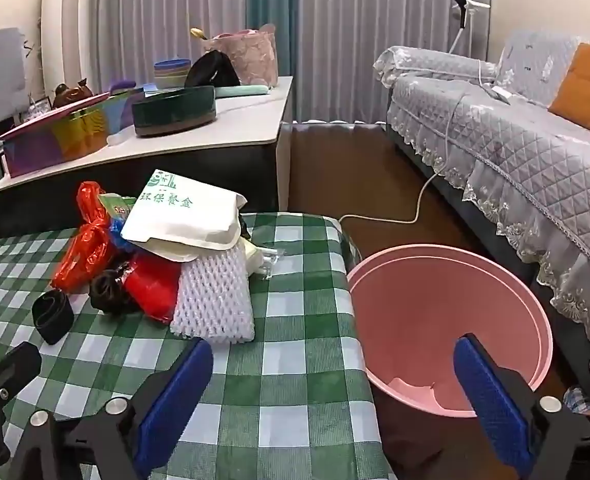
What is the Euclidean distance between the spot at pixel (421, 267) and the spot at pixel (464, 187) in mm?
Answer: Around 586 mm
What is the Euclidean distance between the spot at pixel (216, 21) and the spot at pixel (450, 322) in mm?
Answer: Around 2345 mm
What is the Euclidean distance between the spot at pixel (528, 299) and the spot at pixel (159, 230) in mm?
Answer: Around 404 mm
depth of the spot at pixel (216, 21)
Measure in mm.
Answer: Around 1820 mm
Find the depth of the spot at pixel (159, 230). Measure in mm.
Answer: Around 242 mm
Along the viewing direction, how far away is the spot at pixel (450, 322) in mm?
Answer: Around 418 mm
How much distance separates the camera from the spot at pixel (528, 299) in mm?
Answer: Around 301 mm
